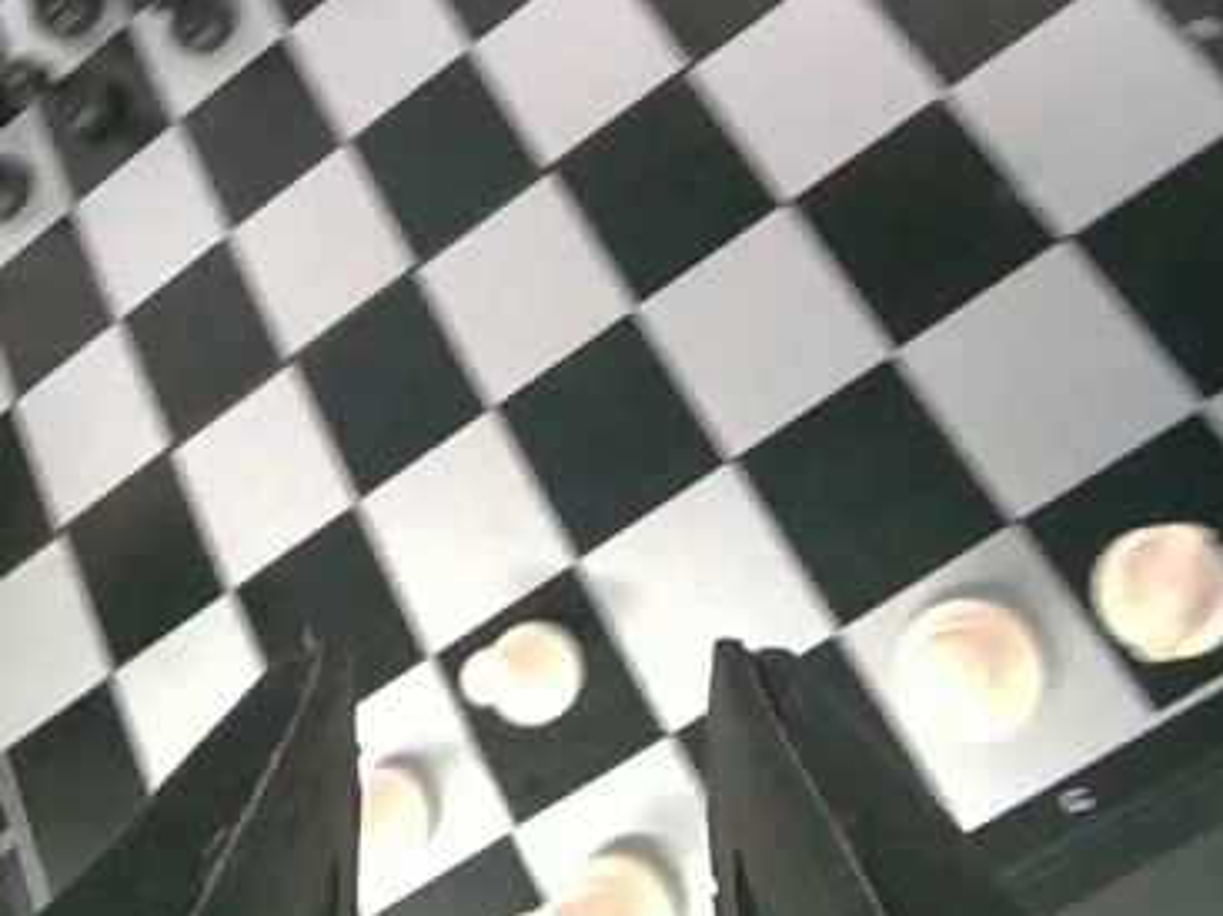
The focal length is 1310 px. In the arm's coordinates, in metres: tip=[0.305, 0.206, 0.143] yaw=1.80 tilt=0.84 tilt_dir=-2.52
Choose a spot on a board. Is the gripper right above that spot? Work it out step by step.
Board: at (576, 229)
Going straight down, the gripper lands at: (832, 695)
Error right in the picture ≈ -0.040 m
Error up in the picture ≈ 0.080 m
Picture right, in the arm's axes = (cos(yaw), sin(yaw)) = (cos(1.80), sin(1.80)) = (-0.227, 0.974)
Picture up, in the arm's axes = (-sin(yaw), cos(yaw)) = (-0.974, -0.227)
Move = error right * picture right + error up * picture up = -0.040 * (-0.227, 0.974) + 0.080 * (-0.974, -0.227) = (-0.069, -0.057) m
Target = tip + move = (0.305, 0.206) + (-0.069, -0.057) = (0.236, 0.149) m
Distance to move = sqrt((-0.069)^2 + (-0.057)^2) = 0.089 m
Lined up (within 0.02 m)? 0.089 >= 0.02, so no
